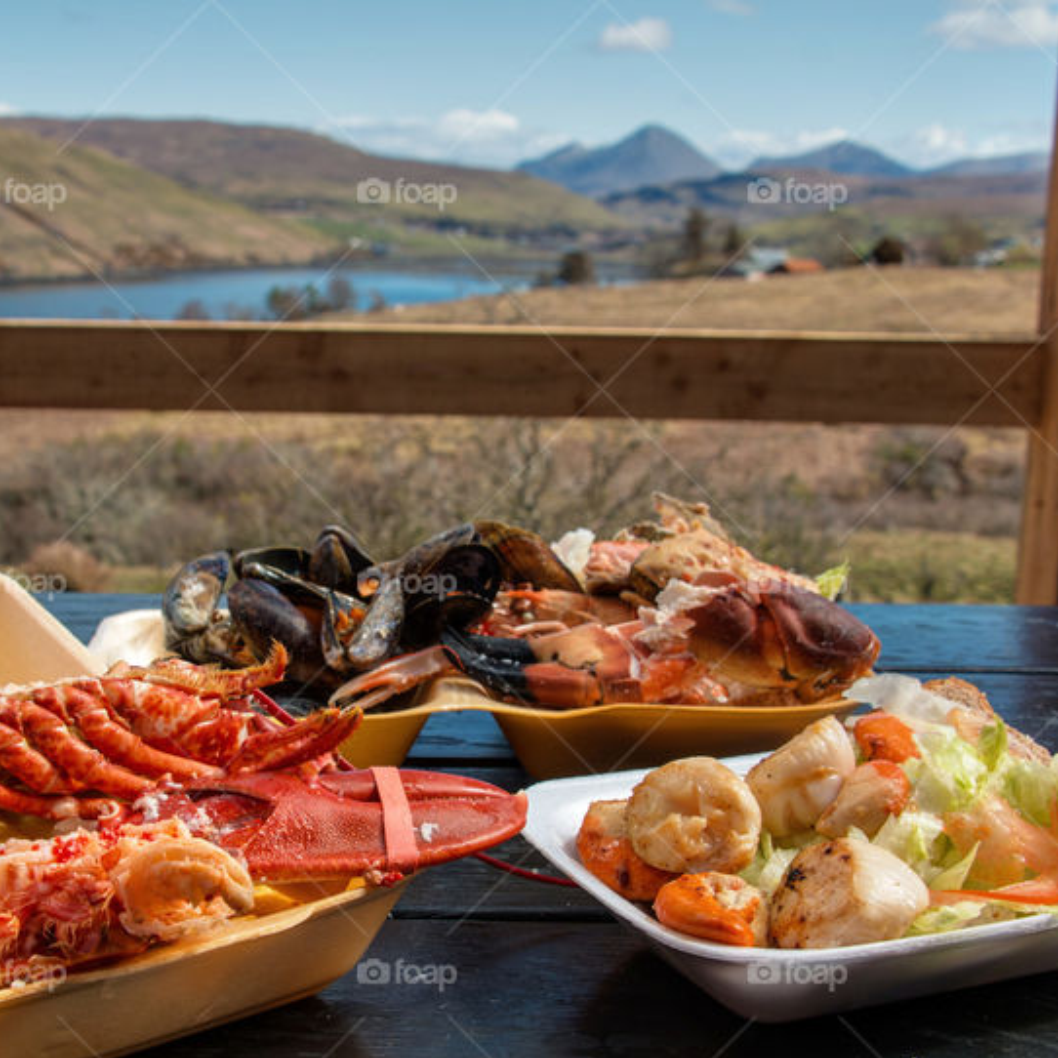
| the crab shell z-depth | 77.1 cm. |
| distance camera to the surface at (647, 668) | 78.6 cm. |
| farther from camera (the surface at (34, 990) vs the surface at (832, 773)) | The surface at (832, 773). |
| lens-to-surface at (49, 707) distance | 58.9 cm. |
